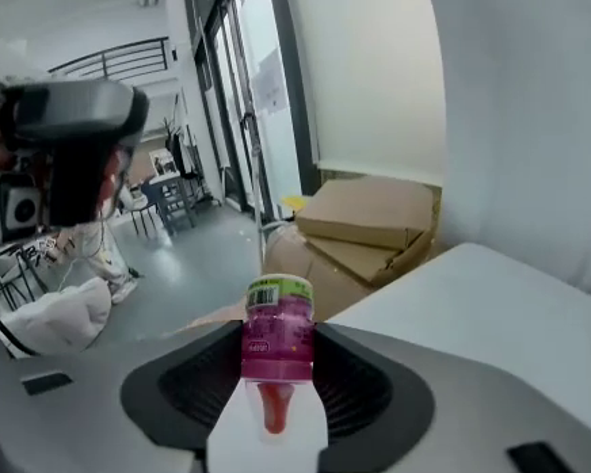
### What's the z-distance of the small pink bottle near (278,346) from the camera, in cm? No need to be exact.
It's about 9 centimetres away.

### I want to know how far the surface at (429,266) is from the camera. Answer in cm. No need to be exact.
It's 33 centimetres away.

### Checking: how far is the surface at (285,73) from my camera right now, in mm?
Looks like 1033 millimetres.

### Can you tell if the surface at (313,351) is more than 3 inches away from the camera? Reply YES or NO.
YES.

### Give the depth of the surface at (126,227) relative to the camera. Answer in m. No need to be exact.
That's 3.29 metres.

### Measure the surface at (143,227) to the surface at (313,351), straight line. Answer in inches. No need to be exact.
164 inches

